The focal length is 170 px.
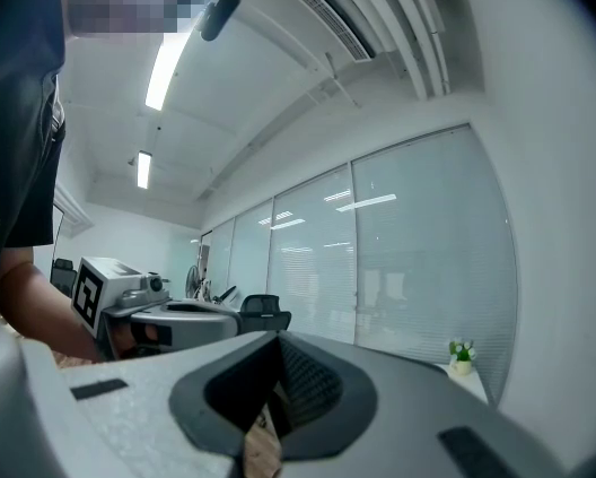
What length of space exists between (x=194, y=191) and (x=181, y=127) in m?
2.067

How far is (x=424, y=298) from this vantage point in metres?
0.966

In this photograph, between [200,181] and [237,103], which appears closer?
[237,103]

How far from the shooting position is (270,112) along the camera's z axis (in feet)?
6.709

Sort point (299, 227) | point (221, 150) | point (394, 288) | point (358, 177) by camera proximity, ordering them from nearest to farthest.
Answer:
point (394, 288) < point (358, 177) < point (299, 227) < point (221, 150)

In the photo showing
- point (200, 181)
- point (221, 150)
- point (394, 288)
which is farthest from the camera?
point (200, 181)

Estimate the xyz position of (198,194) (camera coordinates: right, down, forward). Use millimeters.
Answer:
(-2557, -1169, 3933)

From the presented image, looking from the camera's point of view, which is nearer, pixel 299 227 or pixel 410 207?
pixel 410 207

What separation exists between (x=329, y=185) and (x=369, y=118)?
86.4 cm

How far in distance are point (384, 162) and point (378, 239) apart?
0.694 metres

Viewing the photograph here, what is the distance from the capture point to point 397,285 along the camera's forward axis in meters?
1.112

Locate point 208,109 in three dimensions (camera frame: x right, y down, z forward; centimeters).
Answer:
(-124.0, -187.8, 192.7)

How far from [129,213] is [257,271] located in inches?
145.56

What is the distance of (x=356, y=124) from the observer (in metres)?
1.644

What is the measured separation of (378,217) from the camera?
1.324 meters

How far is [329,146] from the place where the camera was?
1.839m

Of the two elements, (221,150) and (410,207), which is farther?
(221,150)

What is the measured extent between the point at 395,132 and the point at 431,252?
111.0 centimetres

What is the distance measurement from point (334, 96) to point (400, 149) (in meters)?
1.354

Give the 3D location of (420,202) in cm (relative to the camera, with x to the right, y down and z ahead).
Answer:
(90.8, -27.5, 111.8)

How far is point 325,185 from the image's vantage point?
5.816ft

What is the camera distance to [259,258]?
2.246 metres

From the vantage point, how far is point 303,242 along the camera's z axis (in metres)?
1.801
